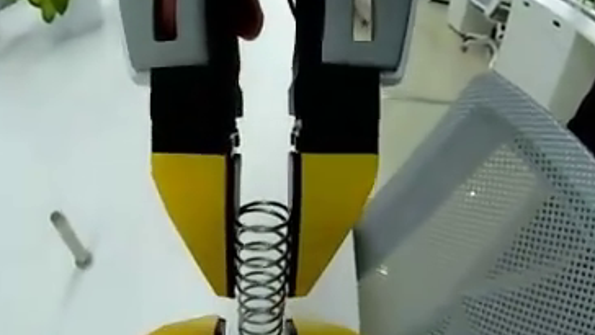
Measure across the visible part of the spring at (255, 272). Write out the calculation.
Actual span: about 1.5 cm
Edges: (236, 272), (286, 272)
Apparent span = 286 - 236 = 50 px
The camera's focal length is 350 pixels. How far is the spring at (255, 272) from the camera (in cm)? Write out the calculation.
Distance from the camera = focal length * actual span / apparent span = 350 * 1.5 / 50 = 10.5 cm
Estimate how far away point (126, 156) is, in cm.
34.5
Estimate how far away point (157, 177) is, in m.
0.089
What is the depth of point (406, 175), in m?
0.246
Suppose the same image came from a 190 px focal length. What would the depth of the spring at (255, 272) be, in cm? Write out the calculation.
Distance from the camera = focal length * actual span / apparent span = 190 * 1.5 / 50 = 5.7 cm
